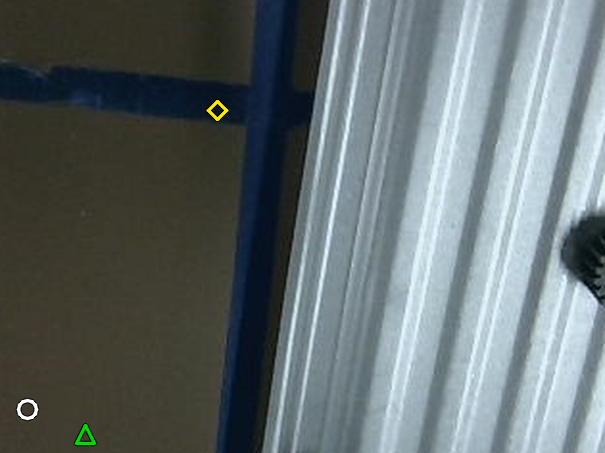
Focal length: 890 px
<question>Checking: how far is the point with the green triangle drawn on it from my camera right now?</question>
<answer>Around 0.243 m.</answer>
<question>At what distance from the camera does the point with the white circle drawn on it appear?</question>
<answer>Around 0.241 m.</answer>
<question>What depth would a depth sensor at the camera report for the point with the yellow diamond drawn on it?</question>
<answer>Around 0.219 m.</answer>
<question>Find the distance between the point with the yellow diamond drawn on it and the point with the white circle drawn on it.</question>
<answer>Around 0.096 m.</answer>
